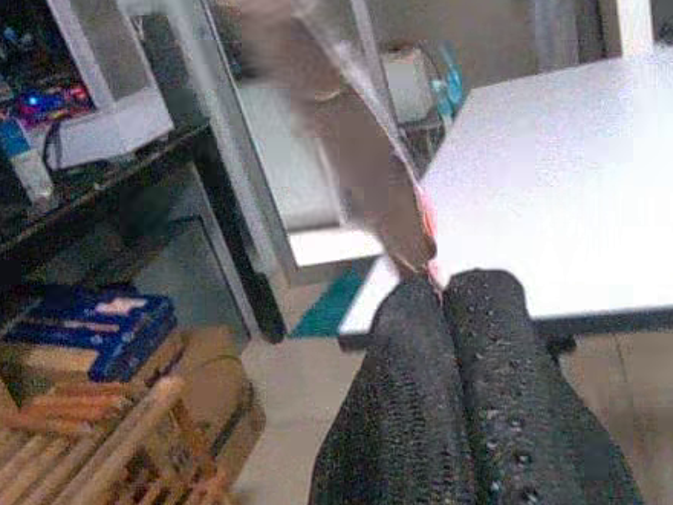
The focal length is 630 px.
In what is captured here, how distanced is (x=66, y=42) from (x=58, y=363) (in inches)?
24.04

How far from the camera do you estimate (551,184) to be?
0.562m

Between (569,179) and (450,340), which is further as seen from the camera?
(569,179)

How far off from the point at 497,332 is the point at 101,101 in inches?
52.16

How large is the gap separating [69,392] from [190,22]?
114.4 centimetres

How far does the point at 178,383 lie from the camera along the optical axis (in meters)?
0.925

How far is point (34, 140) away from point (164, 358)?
0.512 metres

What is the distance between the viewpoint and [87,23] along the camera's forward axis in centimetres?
124.7

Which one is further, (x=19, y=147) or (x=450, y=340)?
(x=19, y=147)

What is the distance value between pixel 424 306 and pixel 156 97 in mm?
1411

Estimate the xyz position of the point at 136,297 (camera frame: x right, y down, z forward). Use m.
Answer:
(-0.377, 0.087, 1.223)

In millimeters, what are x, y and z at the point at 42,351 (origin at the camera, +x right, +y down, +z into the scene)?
(-493, 167, 1095)

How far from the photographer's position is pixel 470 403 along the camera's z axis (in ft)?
0.213

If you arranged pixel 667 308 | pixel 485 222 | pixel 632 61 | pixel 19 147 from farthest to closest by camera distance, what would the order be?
pixel 19 147, pixel 632 61, pixel 485 222, pixel 667 308

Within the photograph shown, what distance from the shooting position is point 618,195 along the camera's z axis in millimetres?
499

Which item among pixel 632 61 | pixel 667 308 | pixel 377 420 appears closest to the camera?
pixel 377 420

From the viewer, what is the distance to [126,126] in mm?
1300

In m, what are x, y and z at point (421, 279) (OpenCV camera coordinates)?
(0.013, 0.004, 0.093)

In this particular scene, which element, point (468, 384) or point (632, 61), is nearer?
point (468, 384)

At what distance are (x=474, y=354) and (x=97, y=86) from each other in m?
1.328

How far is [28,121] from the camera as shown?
4.480ft

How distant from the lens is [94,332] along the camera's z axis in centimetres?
112.3

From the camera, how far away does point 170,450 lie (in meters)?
1.074
